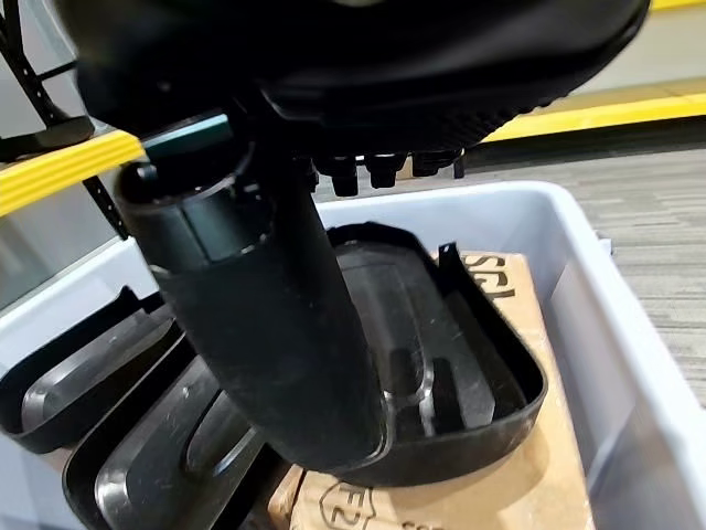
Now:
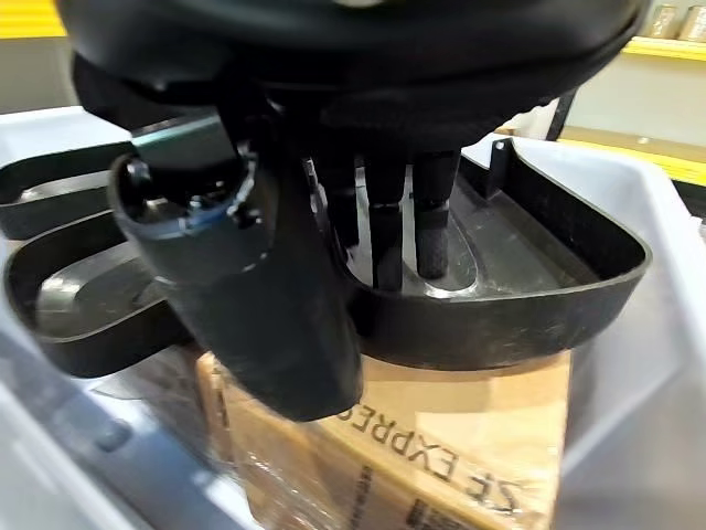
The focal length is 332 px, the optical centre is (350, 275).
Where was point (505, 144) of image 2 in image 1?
[450, 248]
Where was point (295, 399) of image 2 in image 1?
on the gripper
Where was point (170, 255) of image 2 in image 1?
on the gripper
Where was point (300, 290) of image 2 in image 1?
on the gripper
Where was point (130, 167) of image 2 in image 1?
on the gripper
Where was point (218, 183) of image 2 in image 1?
on the gripper
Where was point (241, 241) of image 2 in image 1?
on the gripper
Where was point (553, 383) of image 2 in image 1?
[572, 472]
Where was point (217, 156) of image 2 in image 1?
on the gripper
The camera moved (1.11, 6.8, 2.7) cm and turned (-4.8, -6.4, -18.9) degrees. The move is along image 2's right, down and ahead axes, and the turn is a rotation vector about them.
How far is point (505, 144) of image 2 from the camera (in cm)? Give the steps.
Same point in image 1: (450, 248)
Lens distortion: small
Corrected for the turn = (450, 248) rotated by (4.8, 6.4, 18.9) degrees = (500, 260)
Disparity in y = 260 - 144 = 116 px
Pixels from centre = 260 - 275 = -15 px
Depth = (focal length * move down - pixels from centre * move ahead) / disparity = (332 * 6.8 - (-15) * 2.7) / 116 = (2257.6 - (-40.5)) / 116 = 2298.1 / 116 = 19.8 cm
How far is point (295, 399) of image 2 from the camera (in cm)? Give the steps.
Same point in image 1: it moves with the camera, so can't triangulate
Depth by eye ≈ 7.8 cm
